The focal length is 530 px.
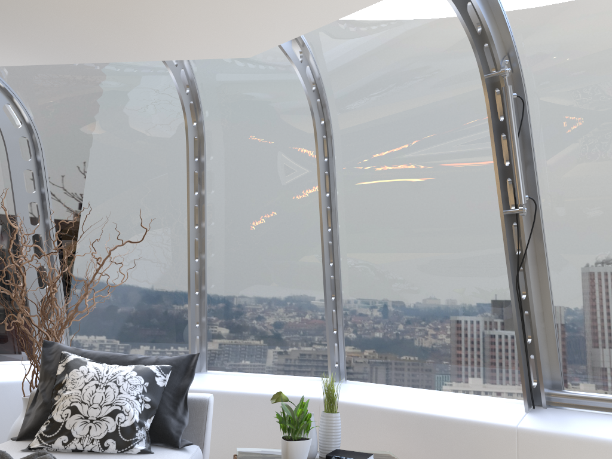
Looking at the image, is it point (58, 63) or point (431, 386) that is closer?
point (58, 63)

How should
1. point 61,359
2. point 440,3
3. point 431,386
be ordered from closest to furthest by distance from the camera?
1. point 61,359
2. point 440,3
3. point 431,386

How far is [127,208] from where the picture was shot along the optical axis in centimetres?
489

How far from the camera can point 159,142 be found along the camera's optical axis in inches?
188

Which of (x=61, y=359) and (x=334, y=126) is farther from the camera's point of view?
(x=334, y=126)

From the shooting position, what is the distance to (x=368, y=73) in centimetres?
403

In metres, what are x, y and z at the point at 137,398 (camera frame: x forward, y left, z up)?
(2.96, 0.94, -0.94)

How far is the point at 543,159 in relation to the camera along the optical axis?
3.48 meters

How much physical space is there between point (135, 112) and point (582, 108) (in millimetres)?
3529

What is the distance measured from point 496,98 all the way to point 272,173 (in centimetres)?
195

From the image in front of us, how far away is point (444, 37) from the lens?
3.58m

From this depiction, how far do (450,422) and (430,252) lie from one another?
4.04ft

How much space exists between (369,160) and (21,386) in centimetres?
343

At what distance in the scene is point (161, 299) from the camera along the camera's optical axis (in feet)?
16.2

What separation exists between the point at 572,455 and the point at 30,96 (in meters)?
4.98

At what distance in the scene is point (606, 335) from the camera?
132 inches

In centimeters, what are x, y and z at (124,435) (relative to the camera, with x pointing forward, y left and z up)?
(280, 96, -109)

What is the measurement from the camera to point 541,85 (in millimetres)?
3426

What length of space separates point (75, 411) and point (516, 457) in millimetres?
2558

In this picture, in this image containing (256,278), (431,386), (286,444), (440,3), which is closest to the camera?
(286,444)

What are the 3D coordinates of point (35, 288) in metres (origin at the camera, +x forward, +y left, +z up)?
(4.88, 2.49, -0.54)

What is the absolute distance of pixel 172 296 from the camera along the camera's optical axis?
491 cm

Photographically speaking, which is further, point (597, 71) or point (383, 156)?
point (383, 156)
